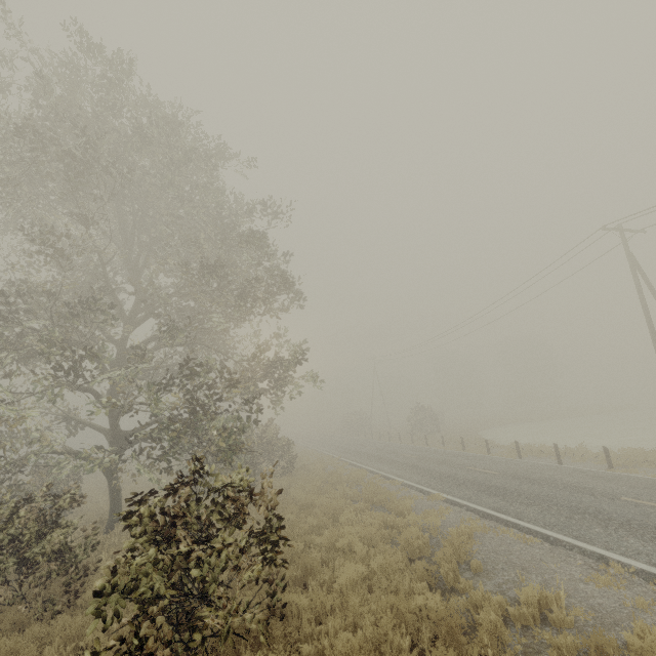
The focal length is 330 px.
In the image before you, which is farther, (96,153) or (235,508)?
(96,153)

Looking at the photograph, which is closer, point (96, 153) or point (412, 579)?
point (412, 579)

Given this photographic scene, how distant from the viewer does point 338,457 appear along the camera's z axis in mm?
26312

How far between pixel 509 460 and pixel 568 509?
898cm

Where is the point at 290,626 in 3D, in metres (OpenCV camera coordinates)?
(-0.69, 5.50, 6.04)

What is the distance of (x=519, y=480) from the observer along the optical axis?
1340 cm

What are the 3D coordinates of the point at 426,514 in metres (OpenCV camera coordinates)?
(3.32, 6.24, 11.00)

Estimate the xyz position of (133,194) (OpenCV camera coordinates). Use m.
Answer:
(-8.45, -5.82, 14.27)

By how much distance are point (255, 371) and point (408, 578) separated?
1059 cm

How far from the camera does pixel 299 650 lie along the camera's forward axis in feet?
17.8

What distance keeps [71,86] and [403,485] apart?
20880mm

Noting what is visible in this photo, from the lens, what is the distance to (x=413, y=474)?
17000 millimetres

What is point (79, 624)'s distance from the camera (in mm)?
6273

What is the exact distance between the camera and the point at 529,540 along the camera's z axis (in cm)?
833

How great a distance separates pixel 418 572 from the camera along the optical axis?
6.94 m

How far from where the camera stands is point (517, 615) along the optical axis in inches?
218

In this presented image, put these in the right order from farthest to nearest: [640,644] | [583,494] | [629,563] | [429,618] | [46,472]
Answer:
[46,472] → [583,494] → [629,563] → [429,618] → [640,644]

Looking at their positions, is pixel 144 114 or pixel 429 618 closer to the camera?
pixel 429 618

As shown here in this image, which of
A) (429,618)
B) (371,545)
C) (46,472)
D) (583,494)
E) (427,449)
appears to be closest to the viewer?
(429,618)
